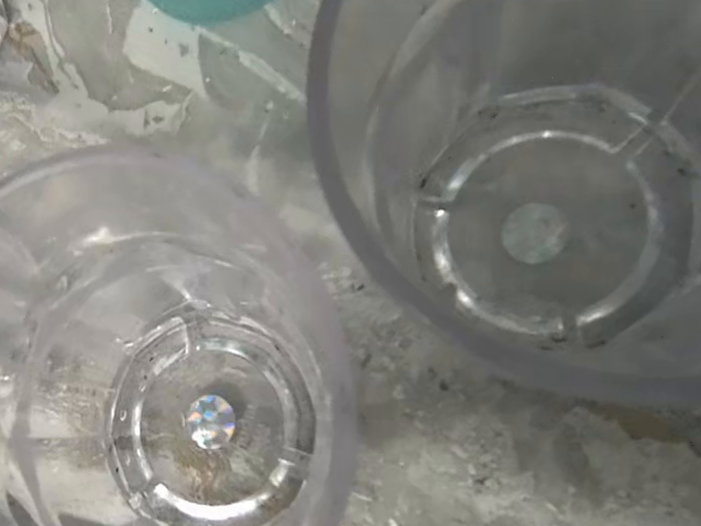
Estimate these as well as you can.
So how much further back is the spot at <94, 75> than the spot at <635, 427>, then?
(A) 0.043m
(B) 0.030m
(B) 0.030m
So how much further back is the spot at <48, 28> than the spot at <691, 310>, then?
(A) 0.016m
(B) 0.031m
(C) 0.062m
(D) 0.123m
(B) 0.031m
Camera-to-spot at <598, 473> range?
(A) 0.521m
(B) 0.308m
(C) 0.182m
(C) 0.182m
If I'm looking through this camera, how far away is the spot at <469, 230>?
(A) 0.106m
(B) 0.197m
(B) 0.197m
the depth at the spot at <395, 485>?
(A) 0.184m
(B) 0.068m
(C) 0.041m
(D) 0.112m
(A) 0.184m
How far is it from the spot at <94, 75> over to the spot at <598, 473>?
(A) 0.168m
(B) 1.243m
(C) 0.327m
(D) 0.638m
(A) 0.168m
